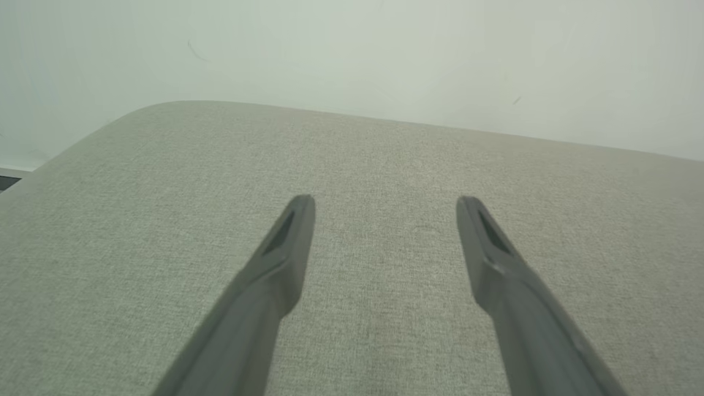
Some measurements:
Input: Which has more distance from the camera: point column 570, row 36 or point column 460, row 375?
Output: Point column 570, row 36
Input: Checking: how far is point column 59, row 17 from my camera right now? No need to be exact.
Output: 61 centimetres
Input: 49 centimetres: is point column 300, row 92 farther than that from the camera?
Output: Yep
